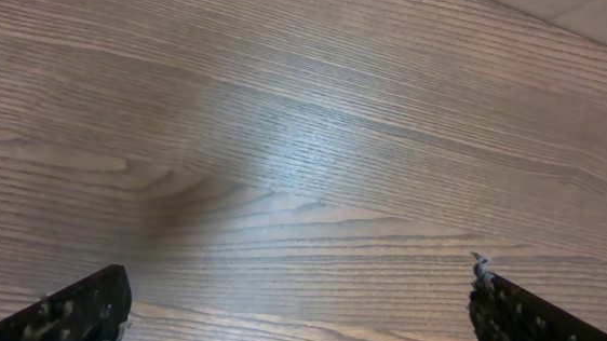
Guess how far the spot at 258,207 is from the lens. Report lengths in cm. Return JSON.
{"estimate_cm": 34.0}
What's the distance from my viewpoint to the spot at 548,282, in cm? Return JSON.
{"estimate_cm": 42.6}
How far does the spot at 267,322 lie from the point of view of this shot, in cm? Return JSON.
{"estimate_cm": 34.9}
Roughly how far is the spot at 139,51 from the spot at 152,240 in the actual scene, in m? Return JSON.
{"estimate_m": 0.169}
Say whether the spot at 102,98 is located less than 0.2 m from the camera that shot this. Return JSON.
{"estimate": false}
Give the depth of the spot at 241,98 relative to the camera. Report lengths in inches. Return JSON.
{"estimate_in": 13.0}
